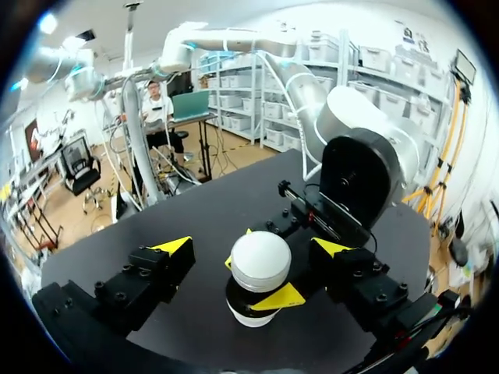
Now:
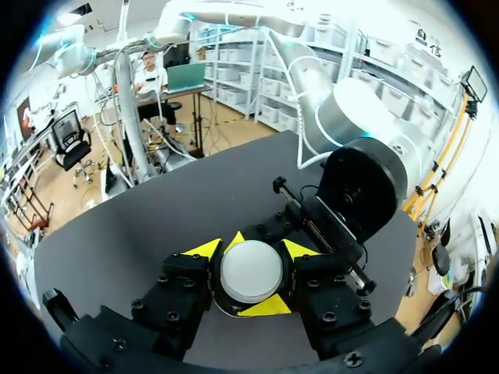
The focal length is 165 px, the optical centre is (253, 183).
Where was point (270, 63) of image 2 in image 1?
[270, 86]
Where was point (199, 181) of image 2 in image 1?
[210, 201]
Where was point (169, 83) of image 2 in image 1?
[175, 112]
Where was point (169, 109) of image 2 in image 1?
[176, 138]
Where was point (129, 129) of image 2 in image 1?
[139, 157]
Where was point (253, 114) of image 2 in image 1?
[258, 139]
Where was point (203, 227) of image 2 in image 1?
[215, 242]
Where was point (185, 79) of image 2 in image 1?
[190, 107]
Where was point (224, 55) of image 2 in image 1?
[226, 82]
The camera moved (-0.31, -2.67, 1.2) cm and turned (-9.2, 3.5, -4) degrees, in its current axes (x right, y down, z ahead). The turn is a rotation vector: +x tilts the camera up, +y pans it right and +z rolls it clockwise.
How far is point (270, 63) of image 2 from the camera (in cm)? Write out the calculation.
Match in image 1: (270, 86)
Lens distortion: too large to triangulate
Depth ≈ 175.6 cm
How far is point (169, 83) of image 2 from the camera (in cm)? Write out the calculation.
Match in image 1: (175, 112)
Lens distortion: too large to triangulate
Depth ≈ 107.4 cm
